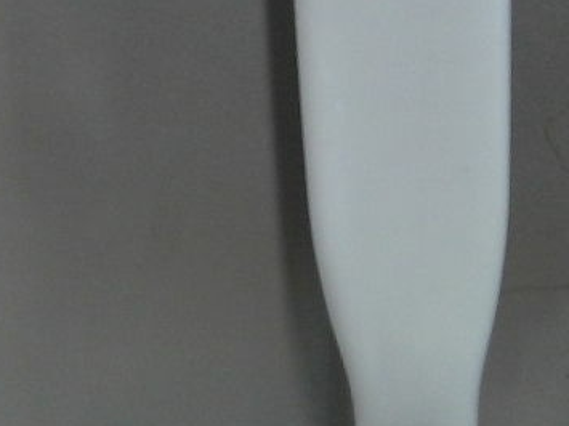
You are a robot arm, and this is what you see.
<question>Estimate the camera's range to the surface at 252,300. [mm]</question>
<answer>~200 millimetres</answer>
<question>Estimate the camera's range to the surface at 247,189. [mm]</question>
<answer>~194 millimetres</answer>
<question>Estimate the camera's range to the surface at 523,314. [mm]</question>
<answer>~196 millimetres</answer>
<question>Estimate the camera's range to the surface at 145,284. [mm]</question>
<answer>~202 millimetres</answer>
<question>Estimate the camera's range to the surface at 77,47. [mm]</question>
<answer>~189 millimetres</answer>
<question>Estimate the camera's range to the surface at 281,393. [mm]</question>
<answer>~206 millimetres</answer>
<question>What distance separates the surface at 207,325 from the camera? [mm]</question>
<answer>~203 millimetres</answer>
